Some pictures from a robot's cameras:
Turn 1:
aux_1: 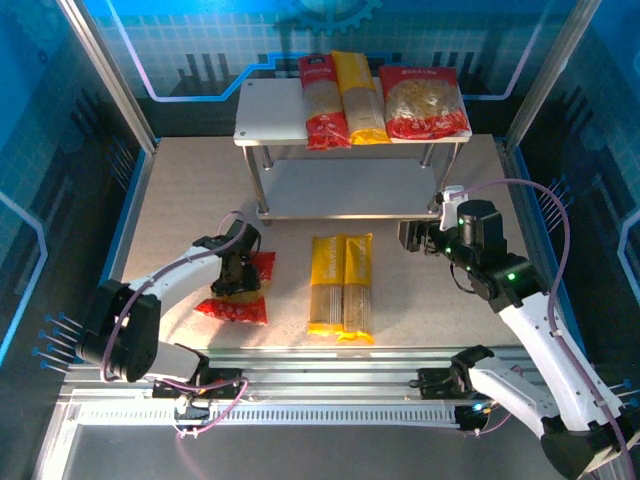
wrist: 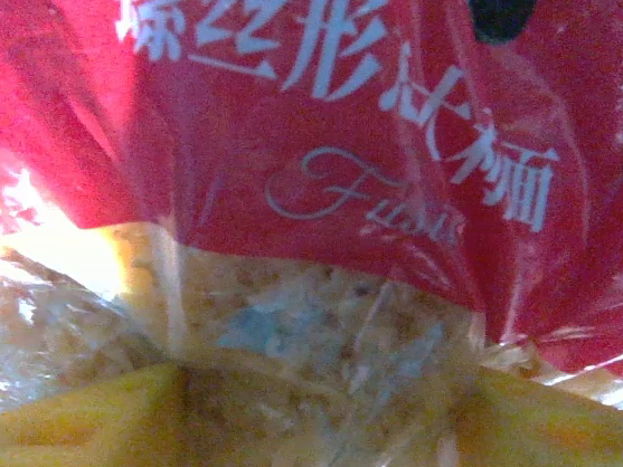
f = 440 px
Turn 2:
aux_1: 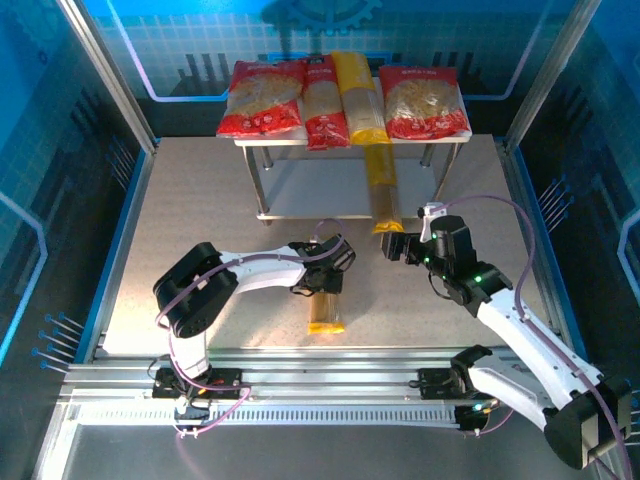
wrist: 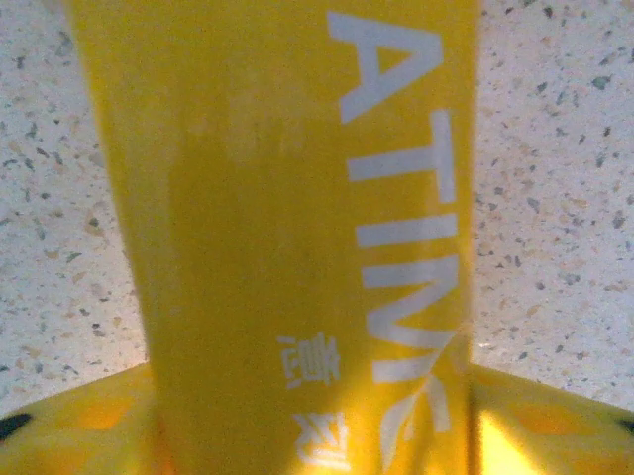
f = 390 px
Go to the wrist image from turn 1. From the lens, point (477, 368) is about 8 centimetres away.
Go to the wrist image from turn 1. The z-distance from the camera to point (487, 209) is 7 centimetres.
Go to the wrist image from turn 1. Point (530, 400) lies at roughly 7 centimetres from the camera.
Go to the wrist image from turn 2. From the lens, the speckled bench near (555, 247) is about 10 centimetres away.
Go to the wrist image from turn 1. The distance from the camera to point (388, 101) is 6 centimetres.
